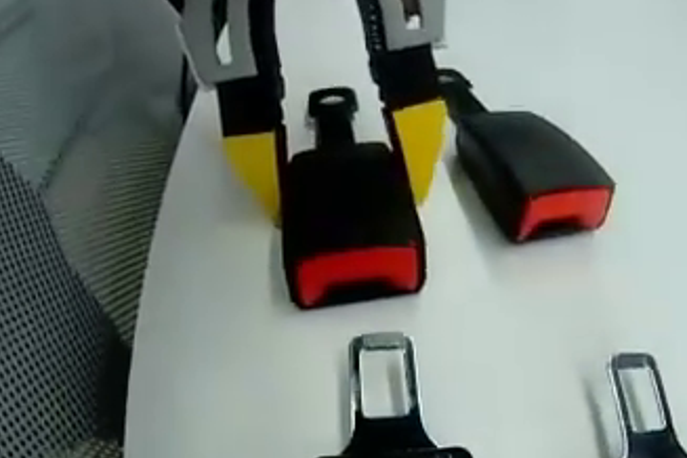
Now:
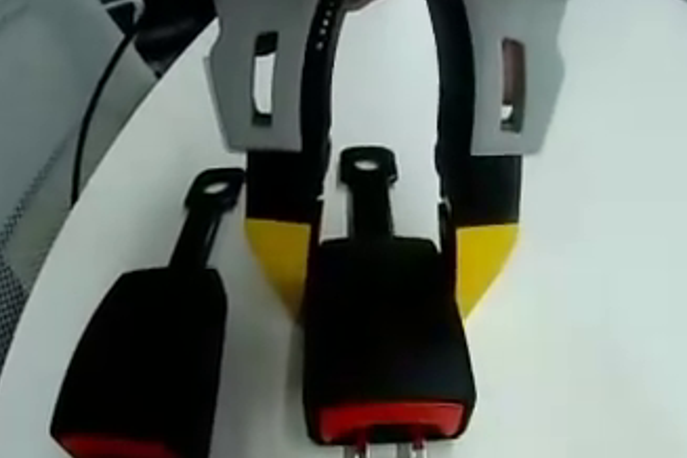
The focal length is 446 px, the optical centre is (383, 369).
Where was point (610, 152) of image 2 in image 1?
[609, 80]
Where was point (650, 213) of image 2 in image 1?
[652, 119]
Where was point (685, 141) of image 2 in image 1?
[662, 69]
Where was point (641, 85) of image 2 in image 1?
[615, 28]
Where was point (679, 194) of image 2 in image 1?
[669, 106]
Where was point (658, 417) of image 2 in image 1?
out of view
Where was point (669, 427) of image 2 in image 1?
out of view
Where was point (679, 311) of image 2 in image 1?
out of view
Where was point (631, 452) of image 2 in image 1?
out of view
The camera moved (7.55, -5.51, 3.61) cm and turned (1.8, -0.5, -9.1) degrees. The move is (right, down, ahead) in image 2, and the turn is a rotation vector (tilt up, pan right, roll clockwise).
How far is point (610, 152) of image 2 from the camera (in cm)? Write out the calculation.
Same point in image 1: (609, 80)
Lens distortion: too large to triangulate
Depth: about 26.1 cm
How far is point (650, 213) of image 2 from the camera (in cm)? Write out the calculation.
Same point in image 1: (652, 119)
Lens distortion: too large to triangulate
Depth: about 23.1 cm
